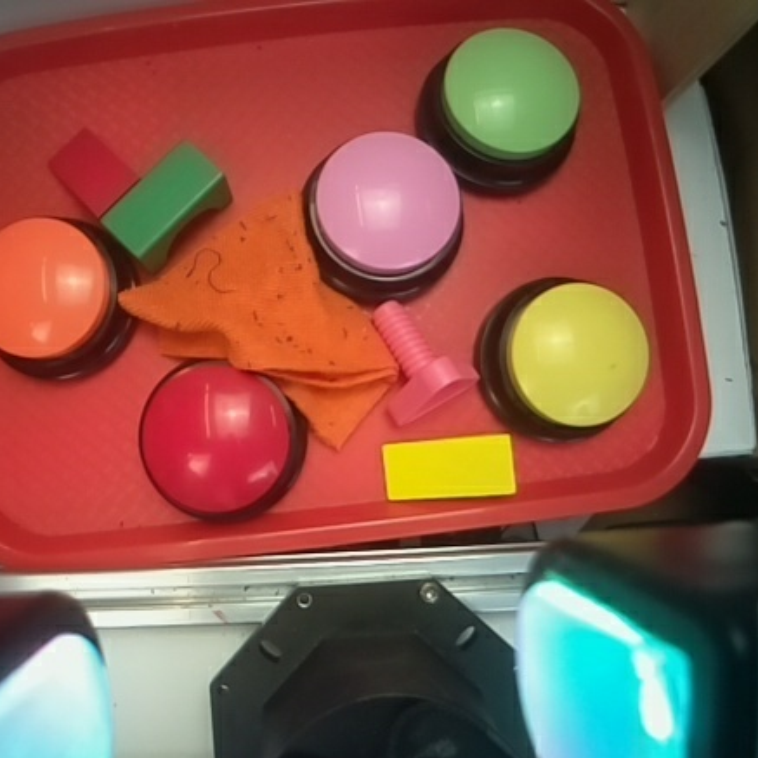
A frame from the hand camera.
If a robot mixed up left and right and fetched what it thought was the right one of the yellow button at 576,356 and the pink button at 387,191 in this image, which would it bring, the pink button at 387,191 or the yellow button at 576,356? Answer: The pink button.
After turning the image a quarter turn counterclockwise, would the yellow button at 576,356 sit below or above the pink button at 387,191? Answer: Above.
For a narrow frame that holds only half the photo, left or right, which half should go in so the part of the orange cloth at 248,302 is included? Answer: Left.
